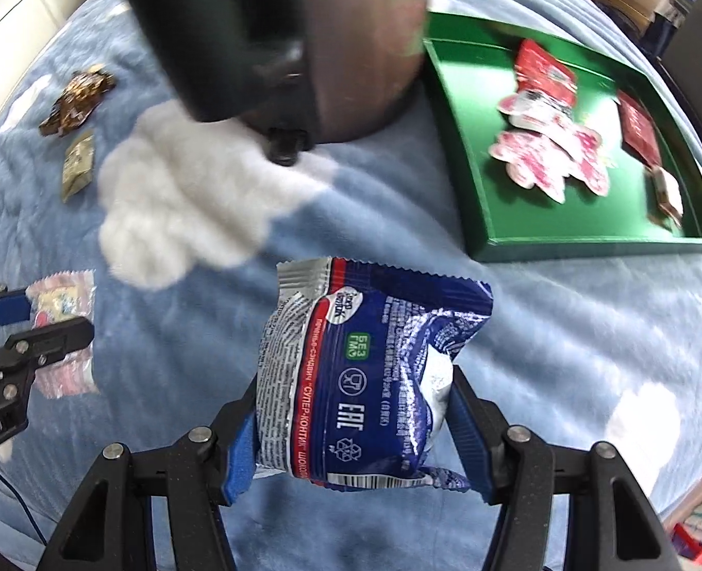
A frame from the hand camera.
Input: Is the spot at (558, 229) out past 4 in from the camera?
Output: yes
Input: Distance of the spot at (443, 251) relative to the spot at (558, 229) (inches)? Number only.
Output: 3.3
Input: Guess how far the spot at (443, 251) is from the lens. (Unit: inches) Number only.
Output: 6.2
Input: How much distance separates the camera from the spot at (187, 67) (inches)? Number only.
Output: 2.7
Input: What distance is there between the spot at (598, 369) and the spot at (136, 145) (inches)? Number only.
Output: 13.8
Input: which of the spot at (598, 369) and the spot at (136, 145) does the camera see from farther away
Output: spot at (136, 145)
Input: Find the distance between the spot at (538, 263) and the camera. (Unit: inches) Number only.
Output: 6.3
